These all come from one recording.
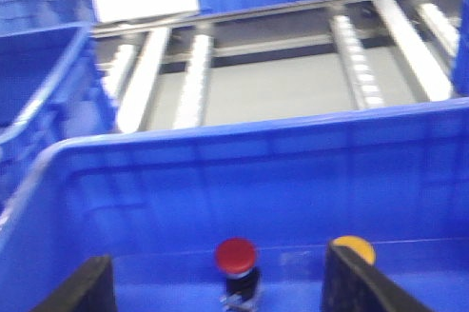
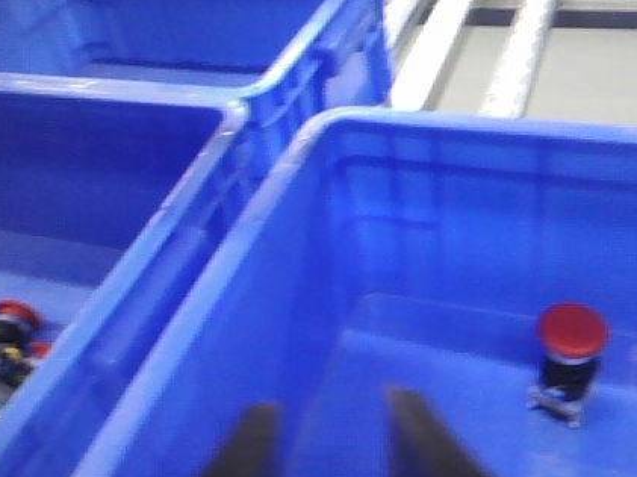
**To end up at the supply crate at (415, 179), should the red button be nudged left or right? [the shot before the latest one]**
right

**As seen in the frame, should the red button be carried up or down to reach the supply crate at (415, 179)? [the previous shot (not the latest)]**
up

